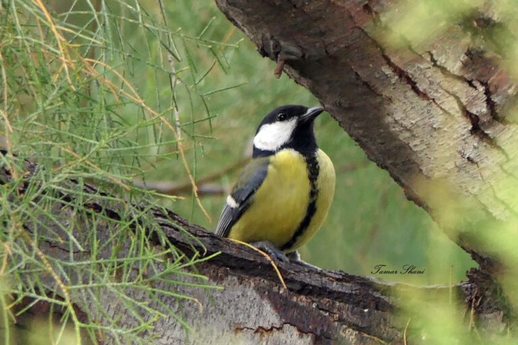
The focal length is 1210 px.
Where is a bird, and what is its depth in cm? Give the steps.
Pixel: (280, 186)
Edge pixels: (263, 250), (303, 107)
Span in the image = √((303 − 263)² + (250 − 107)²) = 148 px
Actual span ≈ 7.4 cm
Depth = focal length × actual span / span in the image = 1210 × 7.4 / 148 = 60.5 cm
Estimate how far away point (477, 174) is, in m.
0.443
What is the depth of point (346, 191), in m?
0.658
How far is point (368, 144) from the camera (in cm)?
46.0
